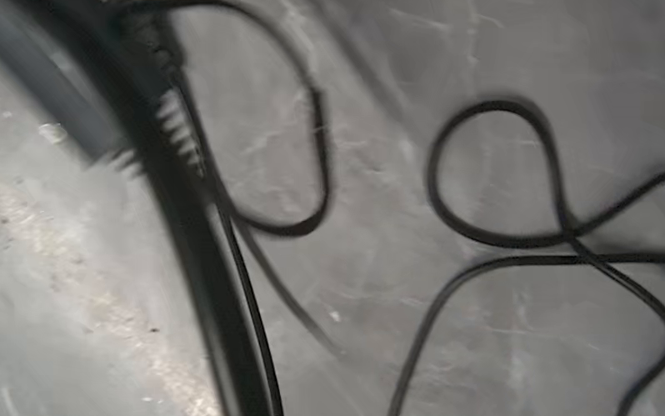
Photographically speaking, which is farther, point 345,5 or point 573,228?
point 573,228

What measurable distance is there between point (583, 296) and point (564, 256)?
23mm

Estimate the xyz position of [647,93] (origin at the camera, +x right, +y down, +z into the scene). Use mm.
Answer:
(155, -52, 305)

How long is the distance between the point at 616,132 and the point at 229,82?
0.197m

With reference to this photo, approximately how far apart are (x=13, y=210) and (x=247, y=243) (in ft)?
0.425

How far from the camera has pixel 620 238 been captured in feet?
1.023

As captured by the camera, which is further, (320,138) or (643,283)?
(643,283)

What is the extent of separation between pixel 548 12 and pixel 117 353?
27.9 cm

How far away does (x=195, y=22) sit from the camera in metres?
0.284

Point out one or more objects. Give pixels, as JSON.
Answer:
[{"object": "black cord", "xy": [254, 307]}]

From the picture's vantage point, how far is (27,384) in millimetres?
299

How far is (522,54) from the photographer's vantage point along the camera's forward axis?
0.298 meters

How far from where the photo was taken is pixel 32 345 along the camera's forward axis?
0.296 m

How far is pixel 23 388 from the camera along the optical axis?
11.77 inches

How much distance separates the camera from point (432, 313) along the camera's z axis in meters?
0.309

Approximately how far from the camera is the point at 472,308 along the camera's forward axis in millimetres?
311

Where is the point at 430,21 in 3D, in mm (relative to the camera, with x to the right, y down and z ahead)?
(47, -86, 293)
